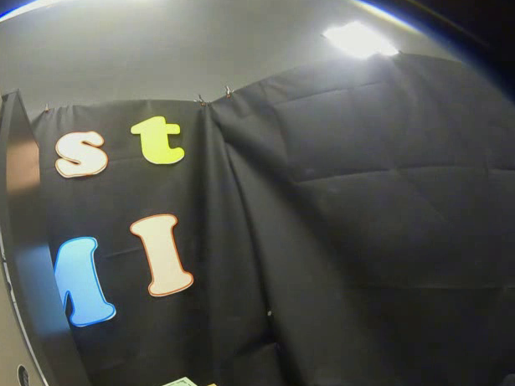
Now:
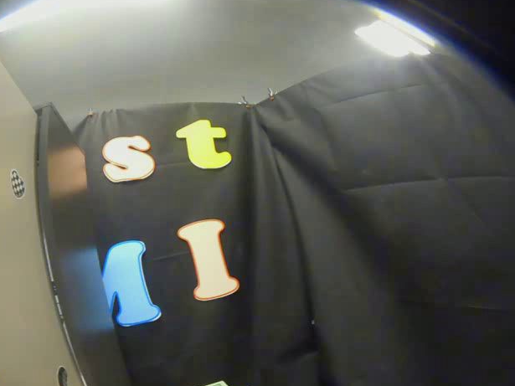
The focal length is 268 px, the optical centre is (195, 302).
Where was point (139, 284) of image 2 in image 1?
[92, 282]
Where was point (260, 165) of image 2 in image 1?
[213, 160]
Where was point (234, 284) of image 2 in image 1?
[188, 278]
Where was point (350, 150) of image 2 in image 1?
[305, 144]
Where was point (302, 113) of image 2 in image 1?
[258, 110]
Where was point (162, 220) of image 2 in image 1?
[114, 216]
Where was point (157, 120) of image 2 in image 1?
[113, 117]
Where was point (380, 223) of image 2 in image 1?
[335, 212]
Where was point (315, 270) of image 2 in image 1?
[270, 260]
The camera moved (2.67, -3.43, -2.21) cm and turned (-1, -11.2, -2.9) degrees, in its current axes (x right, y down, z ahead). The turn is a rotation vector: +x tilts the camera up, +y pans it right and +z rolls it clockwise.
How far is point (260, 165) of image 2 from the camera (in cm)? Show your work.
Same point in image 1: (213, 160)
Lens distortion: too large to triangulate
Depth by eye ≈ 88.1 cm
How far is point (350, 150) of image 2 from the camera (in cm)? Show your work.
Same point in image 1: (305, 144)
Lens distortion: too large to triangulate
Depth by eye ≈ 59.0 cm
